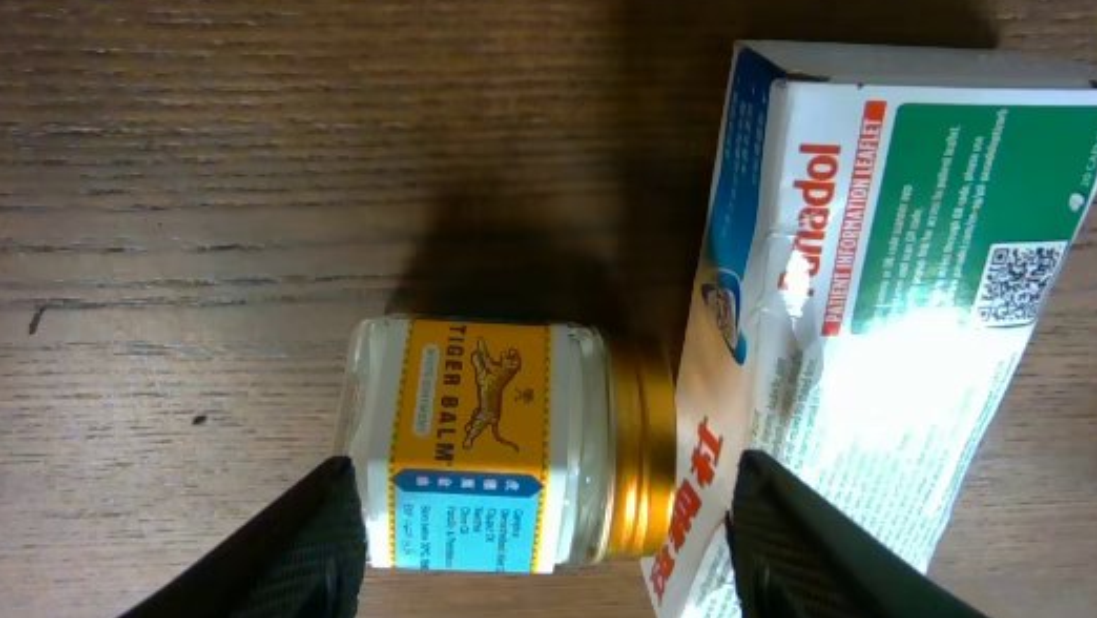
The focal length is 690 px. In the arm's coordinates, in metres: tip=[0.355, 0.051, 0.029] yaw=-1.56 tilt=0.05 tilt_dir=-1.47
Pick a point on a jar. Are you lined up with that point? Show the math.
Jar: at (505, 425)
Where the gripper would land: (545, 464)
Offset right in the image ≈ -0.006 m
Offset up in the image ≈ 0.003 m
Image right, in the arm's axes = (cos(yaw), sin(yaw)) = (cos(-1.56), sin(-1.56)) = (0.011, -1.000)
Image up, in the arm's axes = (-sin(yaw), cos(yaw)) = (1.000, 0.011)
Move = offset right × image right + offset up × image up = -0.006 × (0.011, -1.000) + 0.003 × (1.000, 0.011) = (0.003, 0.006) m
Goal = tip + move = (0.355, 0.051) + (0.003, 0.006) = (0.358, 0.057) m
Distance to move = √(0.003² + 0.006²) = 0.007 m
Lined up (within 0.02 m)? 0.007 < 0.02, so yes
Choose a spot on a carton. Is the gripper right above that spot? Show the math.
Carton: at (913, 165)
Where the gripper would land: (545, 464)
Offset right in the image ≈ 0.048 m
Offset up in the image ≈ 0.043 m
Image right, in the arm's axes = (cos(yaw), sin(yaw)) = (cos(-1.56), sin(-1.56)) = (0.011, -1.000)
Image up, in the arm's axes = (-sin(yaw), cos(yaw)) = (1.000, 0.011)
Move = offset right × image right + offset up × image up = 0.048 × (0.011, -1.000) + 0.043 × (1.000, 0.011) = (0.044, -0.048) m
Goal = tip + move = (0.355, 0.051) + (0.044, -0.048) = (0.399, 0.003) m
Distance to move = √(0.044² + (-0.048)²) = 0.065 m
Lined up (within 0.02 m)? 0.065 ≥ 0.02, so no
